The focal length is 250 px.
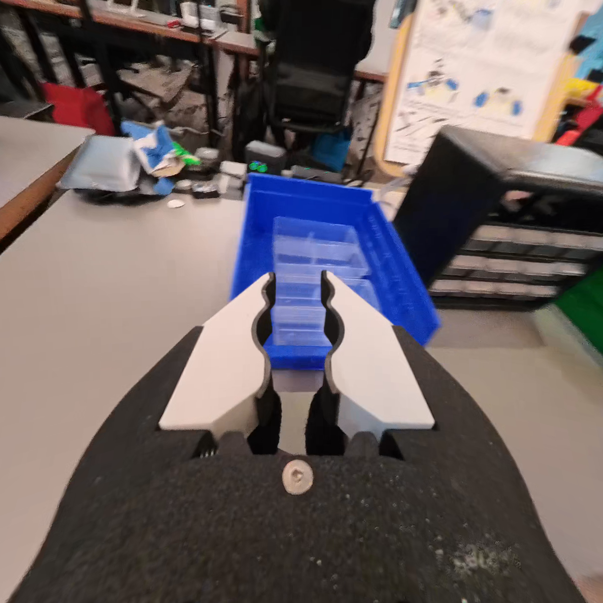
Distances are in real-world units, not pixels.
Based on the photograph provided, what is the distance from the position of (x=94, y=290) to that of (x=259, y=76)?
5.656ft

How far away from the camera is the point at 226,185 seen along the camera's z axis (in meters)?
0.565

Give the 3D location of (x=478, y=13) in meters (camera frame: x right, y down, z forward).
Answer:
(0.279, -0.454, 0.399)

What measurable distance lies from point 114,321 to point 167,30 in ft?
7.203

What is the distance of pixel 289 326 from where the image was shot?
0.349m

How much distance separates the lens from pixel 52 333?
0.289m

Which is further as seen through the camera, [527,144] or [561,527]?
[527,144]

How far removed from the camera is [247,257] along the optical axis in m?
0.339

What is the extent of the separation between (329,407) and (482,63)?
601mm

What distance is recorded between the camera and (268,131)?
2030mm

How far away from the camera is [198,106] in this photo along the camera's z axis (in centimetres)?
258.6

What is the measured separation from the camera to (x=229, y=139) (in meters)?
2.350

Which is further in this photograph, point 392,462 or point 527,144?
point 527,144

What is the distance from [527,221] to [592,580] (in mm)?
364

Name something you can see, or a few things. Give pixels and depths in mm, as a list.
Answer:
- blue bin (404, 290): 319 mm
- counter (114, 293): 336 mm

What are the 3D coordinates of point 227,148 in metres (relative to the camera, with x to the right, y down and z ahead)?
(-0.653, -1.350, 2.226)

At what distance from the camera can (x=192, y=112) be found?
2493 millimetres

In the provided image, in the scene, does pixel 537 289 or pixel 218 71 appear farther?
pixel 218 71
